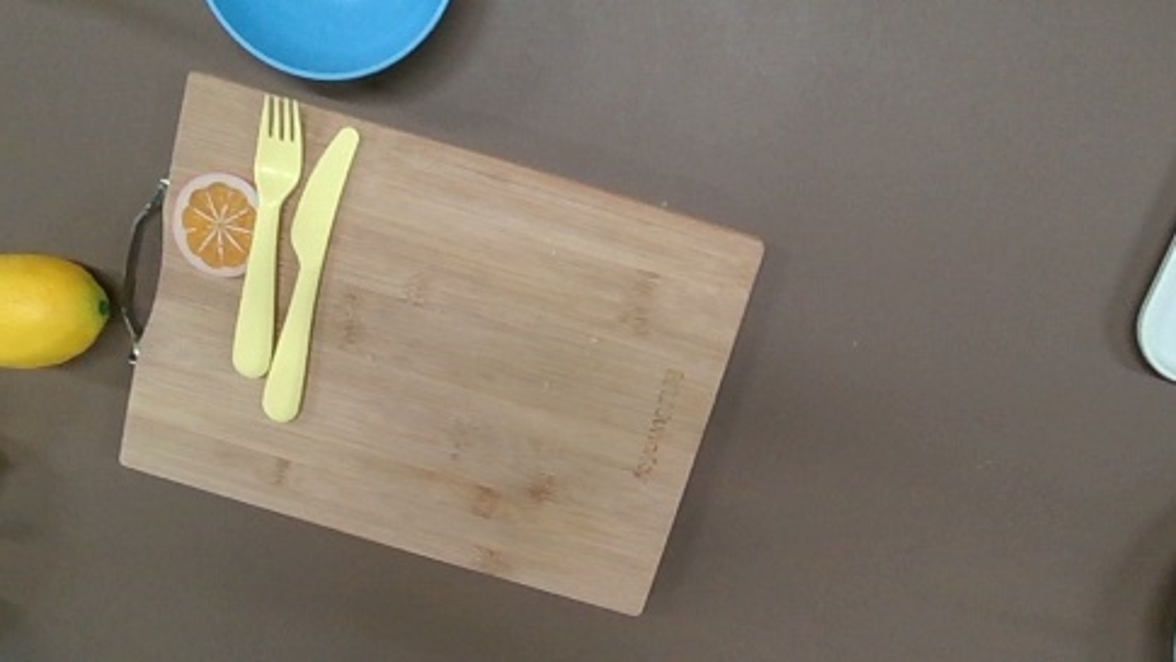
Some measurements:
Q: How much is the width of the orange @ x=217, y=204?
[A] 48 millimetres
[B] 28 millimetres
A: A
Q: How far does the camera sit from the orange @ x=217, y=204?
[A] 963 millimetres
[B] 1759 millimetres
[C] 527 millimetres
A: C
